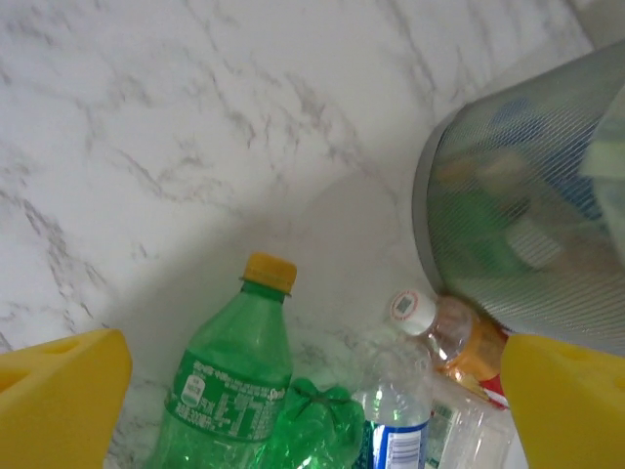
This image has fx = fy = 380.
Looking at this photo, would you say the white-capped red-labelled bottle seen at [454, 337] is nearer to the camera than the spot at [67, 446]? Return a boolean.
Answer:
false
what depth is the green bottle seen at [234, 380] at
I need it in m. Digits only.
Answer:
0.187
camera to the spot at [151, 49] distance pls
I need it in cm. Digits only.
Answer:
22.5
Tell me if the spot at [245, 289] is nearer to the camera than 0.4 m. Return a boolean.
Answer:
true
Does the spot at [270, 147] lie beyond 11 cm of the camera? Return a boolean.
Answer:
true
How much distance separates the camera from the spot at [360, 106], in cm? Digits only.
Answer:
29.8
